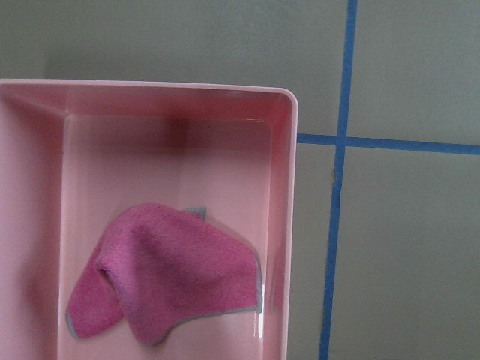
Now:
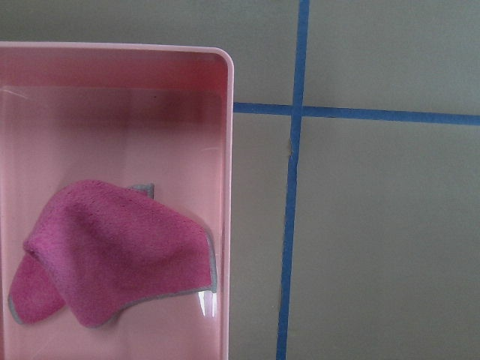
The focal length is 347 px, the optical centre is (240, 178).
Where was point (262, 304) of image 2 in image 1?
[305, 325]
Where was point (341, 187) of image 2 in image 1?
[382, 213]
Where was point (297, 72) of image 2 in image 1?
[341, 105]
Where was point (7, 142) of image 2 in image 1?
[71, 165]
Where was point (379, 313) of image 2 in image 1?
[417, 336]
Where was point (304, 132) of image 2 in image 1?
[347, 161]
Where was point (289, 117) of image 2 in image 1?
[334, 147]
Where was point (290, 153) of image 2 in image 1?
[334, 181]
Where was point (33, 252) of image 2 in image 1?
[105, 270]
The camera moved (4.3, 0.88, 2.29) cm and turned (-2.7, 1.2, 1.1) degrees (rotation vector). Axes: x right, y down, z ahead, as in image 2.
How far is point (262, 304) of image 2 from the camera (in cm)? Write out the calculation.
In image 1: (305, 325)
Lens distortion: small
With the camera's turn undone = (305, 325) rotated by (2.7, -1.2, -1.1) degrees = (299, 304)
Shift in x = 299 − 262 = 37 px
Pixels from centre = 299 − 240 = 59 px
Depth = (focal length × move right − pixels from centre × move ahead) / shift = (347 × 4.3 − 59 × 2.29) / 37 = (1492.1 − 135.11) / 37 = 1356.99 / 37 = 36.7 cm
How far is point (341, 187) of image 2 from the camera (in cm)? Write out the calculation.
In image 1: (382, 213)
Lens distortion: small
With the camera's turn undone = (382, 213) rotated by (2.7, -1.2, -1.1) degrees = (374, 194)
Shift in x = 374 − 341 = 33 px
Pixels from centre = 374 − 240 = 134 px
Depth = (focal length × move right − pixels from centre × move ahead) / shift = (347 × 4.3 − 134 × 2.29) / 33 = (1492.1 − 306.86) / 33 = 1185.24 / 33 = 35.9 cm
